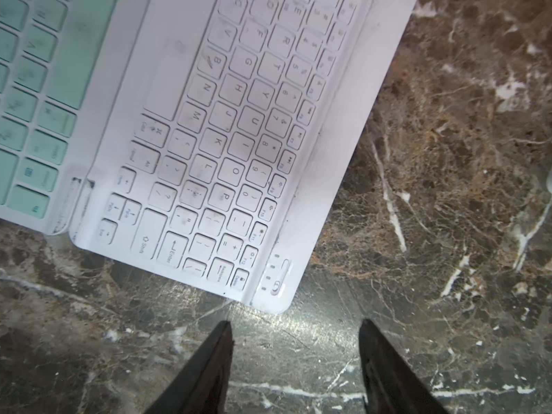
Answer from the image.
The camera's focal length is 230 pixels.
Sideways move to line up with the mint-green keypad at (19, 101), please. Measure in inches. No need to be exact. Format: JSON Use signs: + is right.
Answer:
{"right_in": -6}
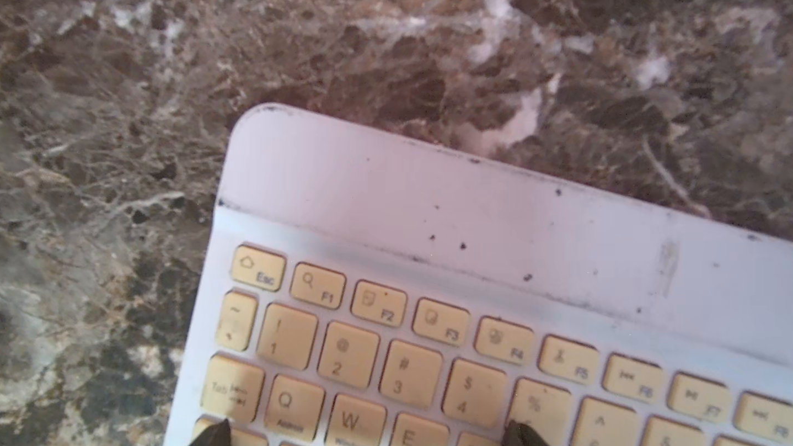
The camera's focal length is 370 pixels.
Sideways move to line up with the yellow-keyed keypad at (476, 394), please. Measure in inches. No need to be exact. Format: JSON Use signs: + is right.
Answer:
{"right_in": 1}
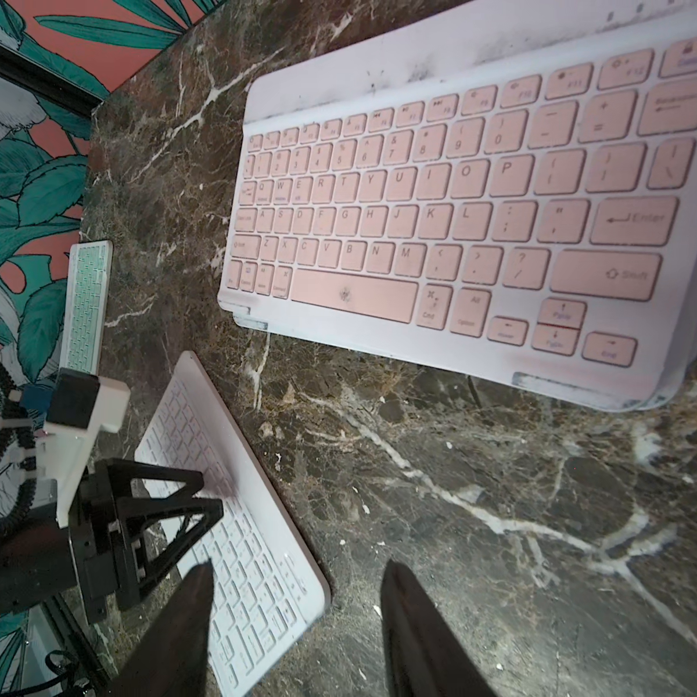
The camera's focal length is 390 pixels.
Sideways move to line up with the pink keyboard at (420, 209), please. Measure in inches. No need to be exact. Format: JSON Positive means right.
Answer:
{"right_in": 2}
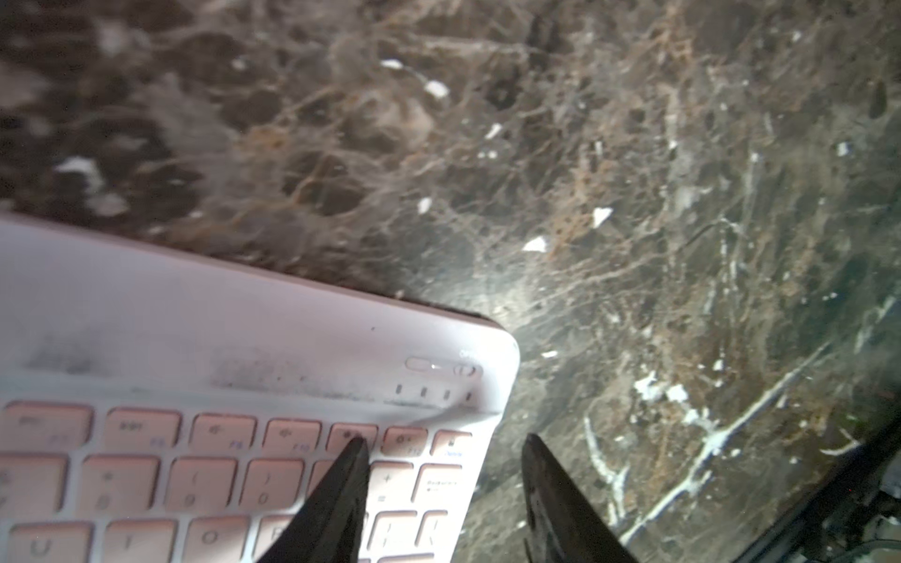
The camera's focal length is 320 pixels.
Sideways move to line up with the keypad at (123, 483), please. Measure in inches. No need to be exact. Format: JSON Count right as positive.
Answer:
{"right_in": -3}
